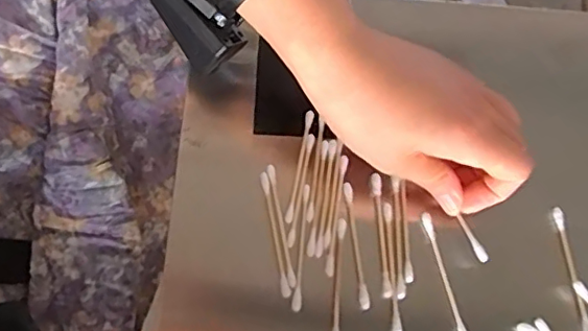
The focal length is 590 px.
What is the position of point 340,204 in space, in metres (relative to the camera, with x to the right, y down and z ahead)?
(0.026, 0.022, 0.356)

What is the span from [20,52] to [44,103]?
42 millimetres

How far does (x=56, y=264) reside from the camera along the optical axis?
1.324 ft

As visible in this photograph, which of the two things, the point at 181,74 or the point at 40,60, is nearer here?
the point at 40,60

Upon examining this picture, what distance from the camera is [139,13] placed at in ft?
1.280

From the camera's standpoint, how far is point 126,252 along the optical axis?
414 millimetres

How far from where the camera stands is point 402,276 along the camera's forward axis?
0.348m

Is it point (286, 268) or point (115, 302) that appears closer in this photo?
point (286, 268)

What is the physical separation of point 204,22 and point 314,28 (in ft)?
0.230

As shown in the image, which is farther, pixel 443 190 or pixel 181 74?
pixel 181 74

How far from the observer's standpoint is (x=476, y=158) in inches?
12.08

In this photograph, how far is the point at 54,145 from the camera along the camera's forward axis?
373mm

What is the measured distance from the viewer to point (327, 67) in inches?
11.55

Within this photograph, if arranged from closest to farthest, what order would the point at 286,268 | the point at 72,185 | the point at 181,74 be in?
the point at 286,268 → the point at 72,185 → the point at 181,74

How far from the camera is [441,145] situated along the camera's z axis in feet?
0.993

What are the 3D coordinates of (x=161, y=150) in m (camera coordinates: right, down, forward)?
(-0.106, -0.012, 0.455)

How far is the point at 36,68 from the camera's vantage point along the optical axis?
365 mm

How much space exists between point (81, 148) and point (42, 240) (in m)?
0.082

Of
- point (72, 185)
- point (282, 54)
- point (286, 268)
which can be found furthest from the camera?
point (72, 185)

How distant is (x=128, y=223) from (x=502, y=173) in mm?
248

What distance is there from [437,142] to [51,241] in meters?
0.272

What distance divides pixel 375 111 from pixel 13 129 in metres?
0.239

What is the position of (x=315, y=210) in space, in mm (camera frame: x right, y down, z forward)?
(11, 25, 353)
